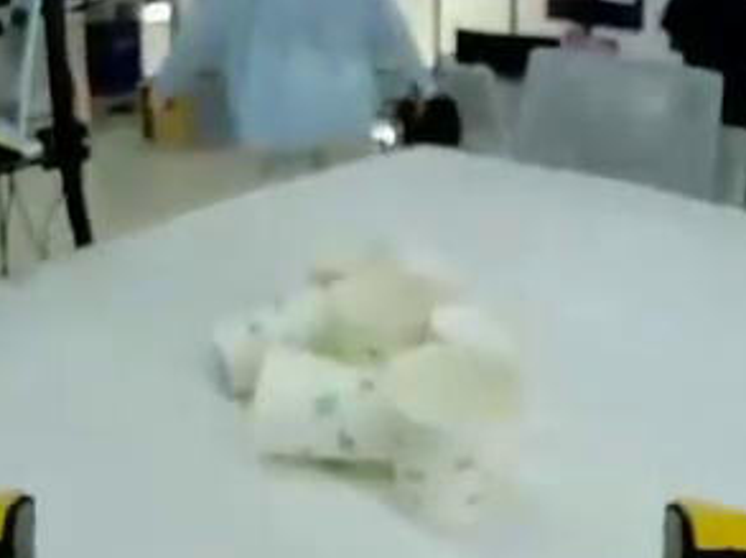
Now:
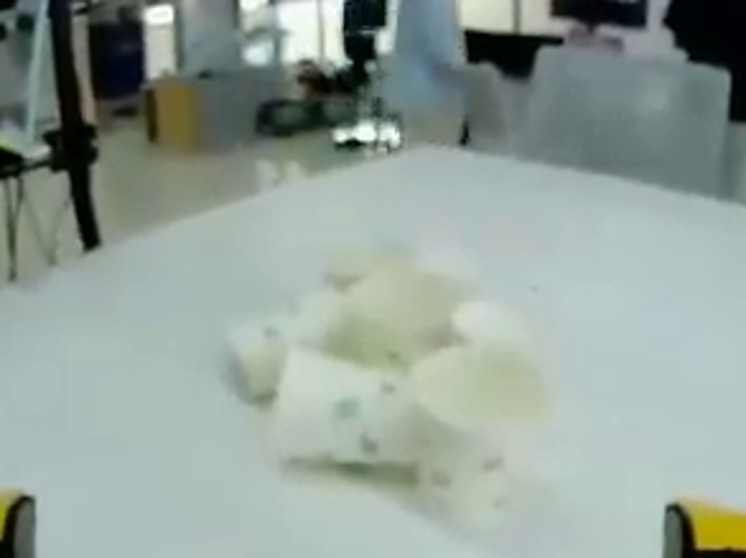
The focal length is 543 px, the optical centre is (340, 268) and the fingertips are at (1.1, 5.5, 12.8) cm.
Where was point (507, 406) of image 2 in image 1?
[486, 405]
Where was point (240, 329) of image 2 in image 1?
[225, 327]
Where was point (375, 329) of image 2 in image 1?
[356, 328]
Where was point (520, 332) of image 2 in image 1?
[501, 334]
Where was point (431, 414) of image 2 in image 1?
[403, 411]
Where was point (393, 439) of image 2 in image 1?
[369, 436]
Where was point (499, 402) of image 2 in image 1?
[477, 400]
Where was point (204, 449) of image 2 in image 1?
[188, 445]
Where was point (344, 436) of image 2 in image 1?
[323, 433]
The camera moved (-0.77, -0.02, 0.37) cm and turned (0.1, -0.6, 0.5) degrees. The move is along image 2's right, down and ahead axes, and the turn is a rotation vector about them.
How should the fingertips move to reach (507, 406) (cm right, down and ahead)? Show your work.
Same point in image 1: (486, 405)
Lens distortion: too large to triangulate
Estimated depth ~ 25.3 cm
Right of the camera ~ 8.3 cm
Down from the camera ~ 6.8 cm
Offset = (right, down, depth) - fingertips = (8.3, 6.8, 25.3) - (1.1, 5.5, 12.8) = (7.2, 1.3, 12.5) cm
Would the fingertips close on that exact spot? no
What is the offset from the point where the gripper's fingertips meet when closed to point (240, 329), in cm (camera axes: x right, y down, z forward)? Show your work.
Same point in image 1: (225, 327)
Lens distortion: small
Corrected for the turn = (225, 327) rotated by (-0.1, 0.6, -0.5) degrees = (231, 329)
Disparity in x = 231 - 240 = -9 px, too small to triangulate
Estimated depth ~ 37.4 cm
Right of the camera = (x - centre x) * depth / focal length = (240 - 340) * 37.4 / 543 = -6.9 cm
Down from the camera = (y - centre y) * depth / focal length = (329 - 268) * 37.4 / 543 = 4.2 cm
Offset = (right, down, depth) - fingertips = (-6.9, 4.2, 37.4) - (1.1, 5.5, 12.8) = (-8.0, -1.3, 24.6) cm
Would the fingertips close on that exact spot? no
